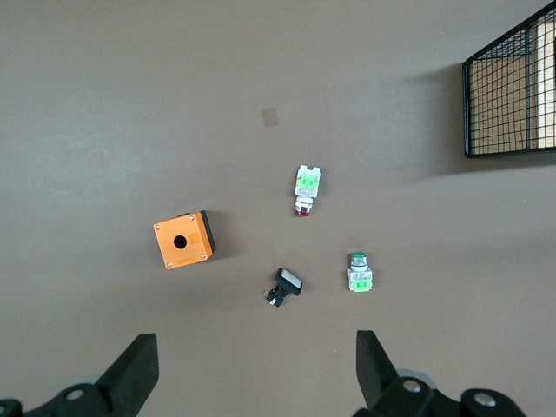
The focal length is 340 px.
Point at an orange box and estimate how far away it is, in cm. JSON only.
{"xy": [184, 236], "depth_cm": 53.5}
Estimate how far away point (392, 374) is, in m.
0.115
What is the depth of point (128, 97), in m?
0.573
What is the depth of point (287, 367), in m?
0.622
